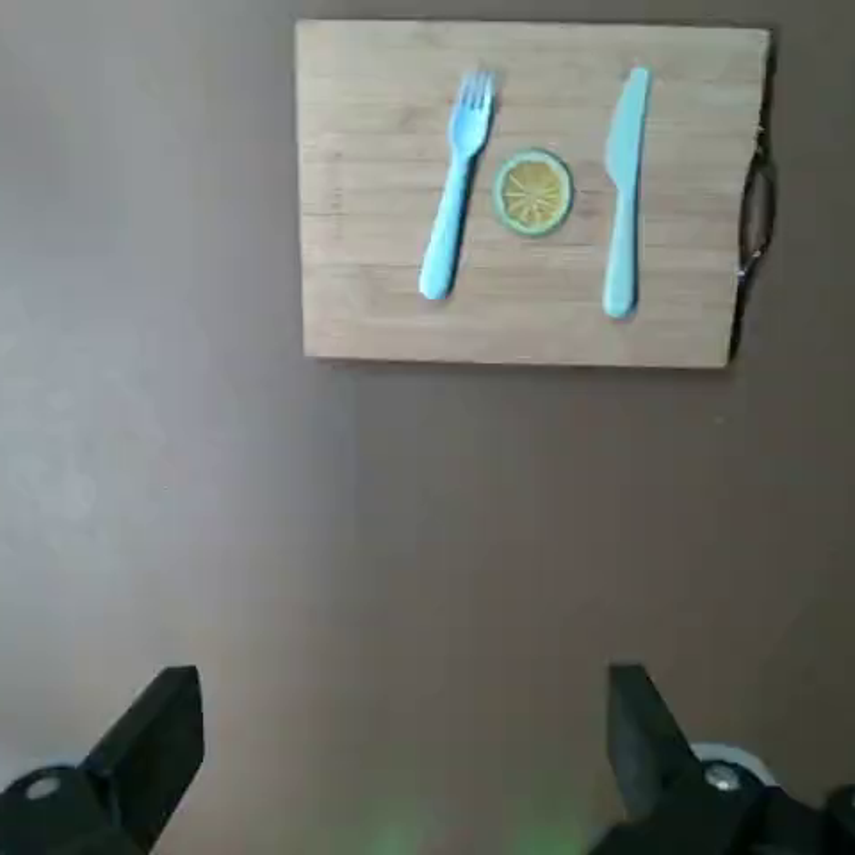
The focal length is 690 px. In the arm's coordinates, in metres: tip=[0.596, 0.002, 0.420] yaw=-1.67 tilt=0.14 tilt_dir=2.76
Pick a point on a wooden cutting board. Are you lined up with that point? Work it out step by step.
Wooden cutting board: pixel (374, 268)
Spot straight below the gripper: (458, 371)
Error right in the image: about -0.061 m
Error up in the image: about 0.082 m
Image right, in the arm's axes = (cos(yaw), sin(yaw)) = (cos(-1.67), sin(-1.67)) = (-0.099, -0.995)
Image up, in the arm's axes = (-sin(yaw), cos(yaw)) = (0.995, -0.099)
Move = error right * image right + error up * image up = -0.061 * (-0.099, -0.995) + 0.082 * (0.995, -0.099) = (0.088, 0.053) m
New position = tip + move = (0.596, 0.002) + (0.088, 0.053) = (0.684, 0.055) m
Length of the move = sqrt(0.088^2 + 0.053^2) = 0.103 m
Lined up (within 0.02 m)? 0.103 >= 0.02, so no
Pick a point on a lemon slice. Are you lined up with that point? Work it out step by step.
Lemon slice: pixel (537, 193)
Spot straight below the gripper: (458, 371)
Error right in the image: about 0.060 m
Error up in the image: about 0.134 m
Image right, in the arm's axes = (cos(yaw), sin(yaw)) = (cos(-1.67), sin(-1.67)) = (-0.099, -0.995)
Image up, in the arm's axes = (-sin(yaw), cos(yaw)) = (0.995, -0.099)
Move = error right * image right + error up * image up = 0.060 * (-0.099, -0.995) + 0.134 * (0.995, -0.099) = (0.127, -0.073) m
New position = tip + move = (0.596, 0.002) + (0.127, -0.073) = (0.723, -0.071) m
Length of the move = sqrt(0.127^2 + (-0.073)^2) = 0.146 m
Lined up (within 0.02 m)? 0.146 >= 0.02, so no
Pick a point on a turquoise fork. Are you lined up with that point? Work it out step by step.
Turquoise fork: pixel (453, 186)
Spot straight below the gripper: (458, 371)
Error right in the image: about -0.001 m
Error up in the image: about 0.140 m
Image right, in the arm's axes = (cos(yaw), sin(yaw)) = (cos(-1.67), sin(-1.67)) = (-0.099, -0.995)
Image up, in the arm's axes = (-sin(yaw), cos(yaw)) = (0.995, -0.099)
Move = error right * image right + error up * image up = -0.001 * (-0.099, -0.995) + 0.140 * (0.995, -0.099) = (0.139, -0.013) m
New position = tip + move = (0.596, 0.002) + (0.139, -0.013) = (0.735, -0.011) m
Length of the move = sqrt(0.139^2 + (-0.013)^2) = 0.140 m
Lined up (within 0.02 m)? 0.140 >= 0.02, so no
